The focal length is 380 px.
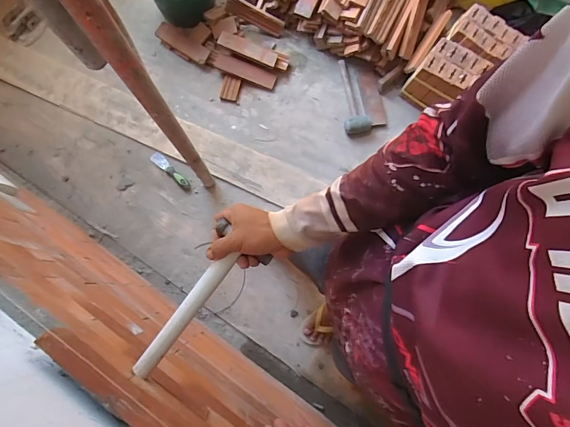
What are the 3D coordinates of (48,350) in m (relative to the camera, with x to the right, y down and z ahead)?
(-0.282, 0.164, 0.436)

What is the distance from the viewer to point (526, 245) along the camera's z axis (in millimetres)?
253

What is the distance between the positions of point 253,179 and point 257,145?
12.7 cm

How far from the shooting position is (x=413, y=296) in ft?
1.152

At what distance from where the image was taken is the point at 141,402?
446 millimetres

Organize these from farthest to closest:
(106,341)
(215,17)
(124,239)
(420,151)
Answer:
(215,17) → (124,239) → (106,341) → (420,151)

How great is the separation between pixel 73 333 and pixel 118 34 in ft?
1.357

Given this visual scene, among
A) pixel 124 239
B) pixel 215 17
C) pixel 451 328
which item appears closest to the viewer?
pixel 451 328

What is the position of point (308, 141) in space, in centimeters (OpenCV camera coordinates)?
(8.2, -26.5, 142.3)

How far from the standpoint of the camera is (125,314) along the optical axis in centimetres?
74.7

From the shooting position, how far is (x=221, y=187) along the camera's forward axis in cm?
136.8

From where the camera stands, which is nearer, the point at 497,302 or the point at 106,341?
the point at 497,302

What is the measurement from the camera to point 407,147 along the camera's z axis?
431 millimetres

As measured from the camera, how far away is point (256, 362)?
1.254 m

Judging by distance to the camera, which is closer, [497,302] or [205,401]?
[497,302]

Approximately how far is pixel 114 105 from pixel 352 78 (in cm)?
89.7

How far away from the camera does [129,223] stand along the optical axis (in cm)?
131.9

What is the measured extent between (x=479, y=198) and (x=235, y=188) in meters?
1.084

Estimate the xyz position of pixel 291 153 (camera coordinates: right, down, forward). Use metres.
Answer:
(0.022, -0.219, 1.404)

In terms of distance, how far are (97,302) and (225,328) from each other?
65.3cm

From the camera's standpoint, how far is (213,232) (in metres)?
0.541

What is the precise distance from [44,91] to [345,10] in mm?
1132
